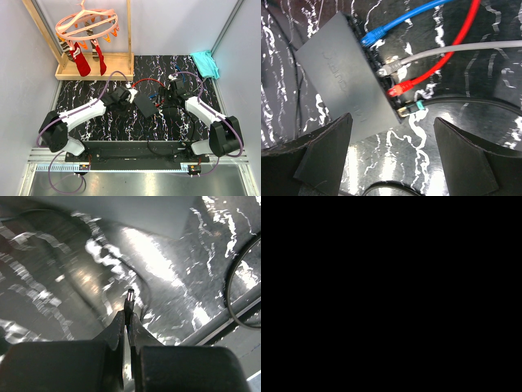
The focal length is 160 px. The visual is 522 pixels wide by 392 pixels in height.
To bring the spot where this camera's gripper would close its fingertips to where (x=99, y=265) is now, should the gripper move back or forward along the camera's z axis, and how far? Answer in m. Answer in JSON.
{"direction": "forward", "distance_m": 0.046}

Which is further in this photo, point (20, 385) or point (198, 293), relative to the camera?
point (198, 293)

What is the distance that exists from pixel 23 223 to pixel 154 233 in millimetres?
141

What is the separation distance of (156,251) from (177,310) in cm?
9.2

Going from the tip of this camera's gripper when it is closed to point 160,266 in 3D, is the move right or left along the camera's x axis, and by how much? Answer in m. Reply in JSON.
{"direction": "right", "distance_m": 0.040}

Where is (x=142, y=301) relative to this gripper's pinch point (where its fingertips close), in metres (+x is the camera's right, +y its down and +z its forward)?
(0.018, -0.010, 0.071)

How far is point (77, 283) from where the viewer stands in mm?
200

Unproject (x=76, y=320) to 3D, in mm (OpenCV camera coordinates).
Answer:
(-75, 34, 219)

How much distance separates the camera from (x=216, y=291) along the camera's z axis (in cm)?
22.7

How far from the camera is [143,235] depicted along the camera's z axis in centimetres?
18.8

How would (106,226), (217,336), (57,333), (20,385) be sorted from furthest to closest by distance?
(217,336)
(57,333)
(106,226)
(20,385)

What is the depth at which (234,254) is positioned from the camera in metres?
0.209

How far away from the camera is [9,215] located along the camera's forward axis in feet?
0.544

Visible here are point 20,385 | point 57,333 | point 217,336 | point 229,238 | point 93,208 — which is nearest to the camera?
point 20,385

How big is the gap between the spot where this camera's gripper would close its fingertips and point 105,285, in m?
0.072

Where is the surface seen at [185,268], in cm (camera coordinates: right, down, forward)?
(7.1, -3.6, 20.9)

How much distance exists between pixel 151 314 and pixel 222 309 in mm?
111

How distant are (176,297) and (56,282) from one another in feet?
0.521

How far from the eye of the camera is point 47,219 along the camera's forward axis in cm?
17.0

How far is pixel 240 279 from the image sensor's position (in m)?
0.225

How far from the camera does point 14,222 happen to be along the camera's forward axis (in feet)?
0.551

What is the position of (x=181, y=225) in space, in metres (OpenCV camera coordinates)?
(0.053, -0.073, 0.165)

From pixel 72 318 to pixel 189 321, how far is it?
17.0 cm

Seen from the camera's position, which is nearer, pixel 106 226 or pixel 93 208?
pixel 93 208

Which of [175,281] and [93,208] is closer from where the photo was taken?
[93,208]

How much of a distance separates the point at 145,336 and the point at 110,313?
0.449ft

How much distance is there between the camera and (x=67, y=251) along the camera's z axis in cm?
18.5
